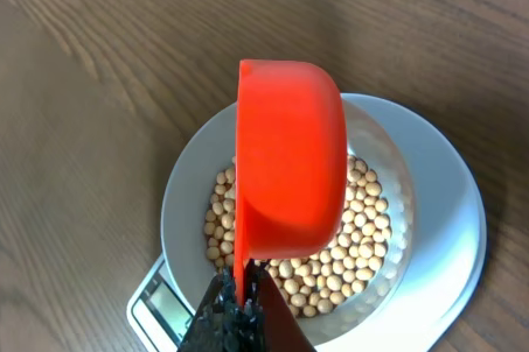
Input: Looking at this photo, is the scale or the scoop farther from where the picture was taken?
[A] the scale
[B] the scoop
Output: [A]
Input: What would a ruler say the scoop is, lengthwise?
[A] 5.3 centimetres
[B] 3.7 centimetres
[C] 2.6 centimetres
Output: [A]
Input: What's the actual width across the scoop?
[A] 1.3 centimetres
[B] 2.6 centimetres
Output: [B]
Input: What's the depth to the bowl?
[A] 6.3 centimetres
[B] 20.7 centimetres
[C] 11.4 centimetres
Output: [B]
